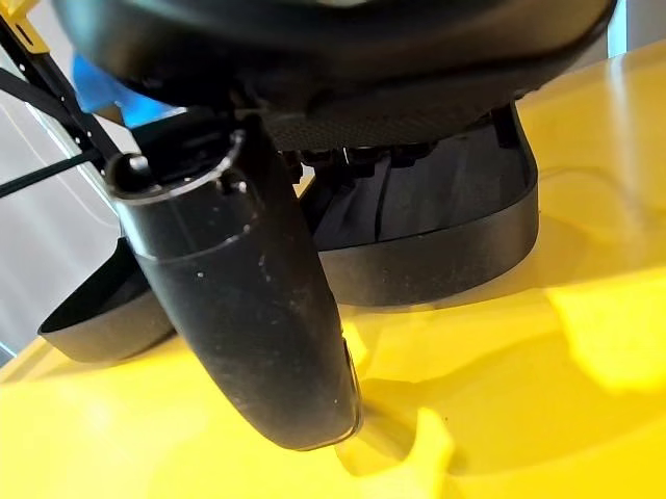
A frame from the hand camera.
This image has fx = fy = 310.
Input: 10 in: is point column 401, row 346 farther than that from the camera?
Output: No
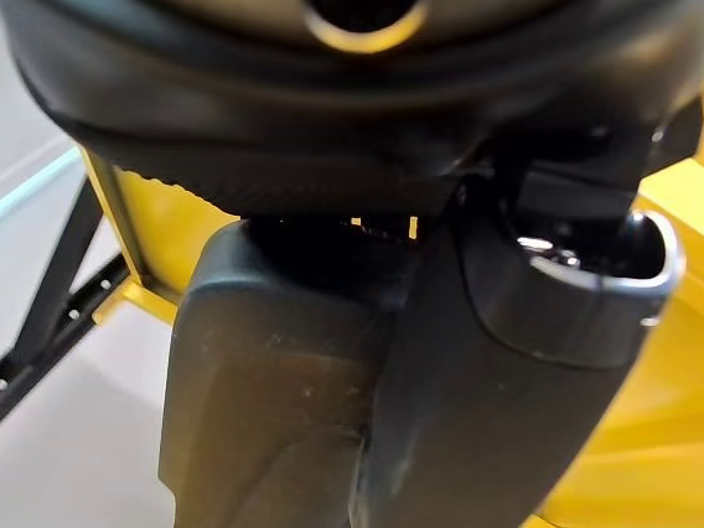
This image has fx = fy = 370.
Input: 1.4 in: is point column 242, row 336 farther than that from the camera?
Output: Yes
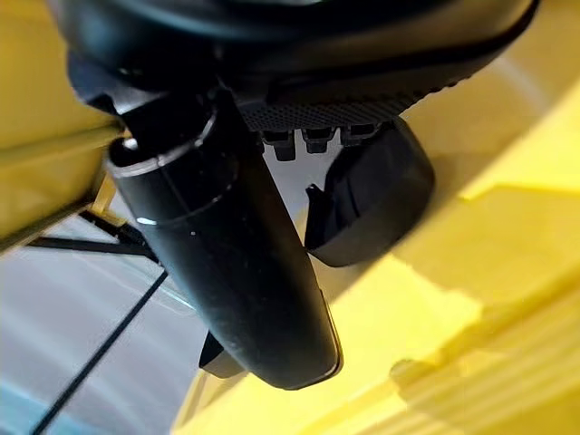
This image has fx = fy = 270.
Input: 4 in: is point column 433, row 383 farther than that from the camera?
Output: Yes
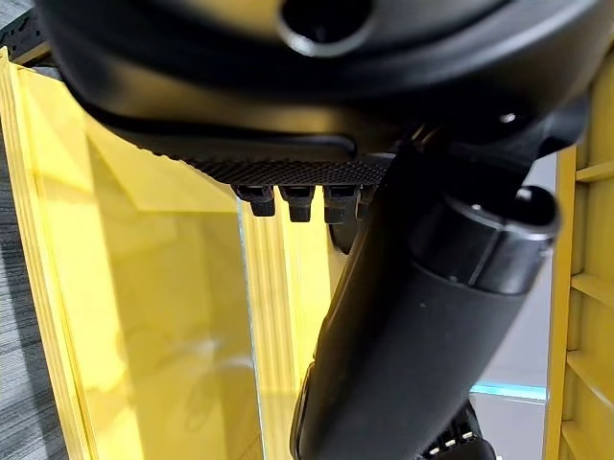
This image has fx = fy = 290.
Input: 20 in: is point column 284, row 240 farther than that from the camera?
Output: No
